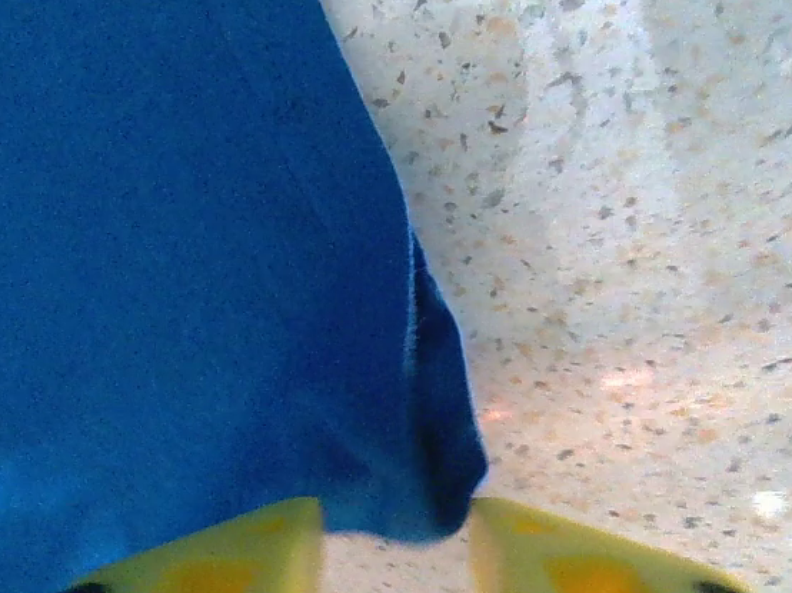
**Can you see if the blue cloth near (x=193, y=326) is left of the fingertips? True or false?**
True

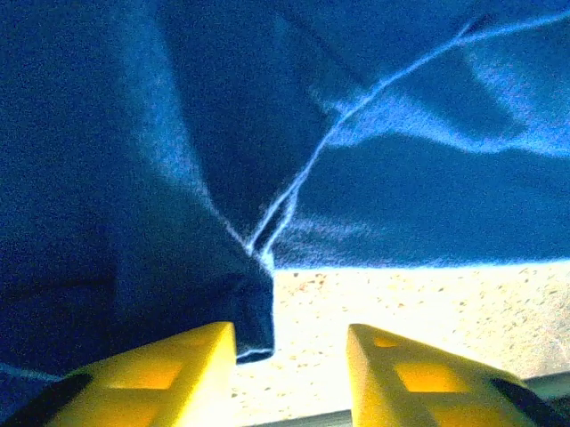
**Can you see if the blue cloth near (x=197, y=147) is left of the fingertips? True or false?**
True

